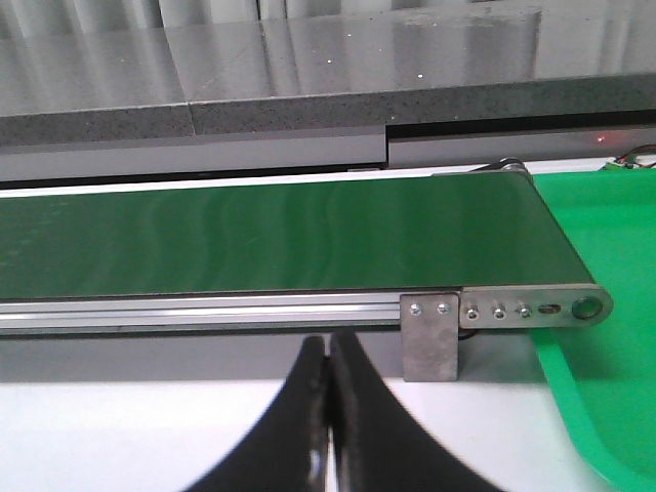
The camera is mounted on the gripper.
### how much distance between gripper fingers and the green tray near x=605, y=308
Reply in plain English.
21.4 cm from the fingertips.

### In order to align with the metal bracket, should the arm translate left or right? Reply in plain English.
Right, as far as I can tell.

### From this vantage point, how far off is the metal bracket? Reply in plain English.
I'd say 29.7 cm.

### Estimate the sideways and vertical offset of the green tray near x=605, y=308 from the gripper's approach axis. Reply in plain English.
Shift 14.9 cm to the right and 6.1 cm down.

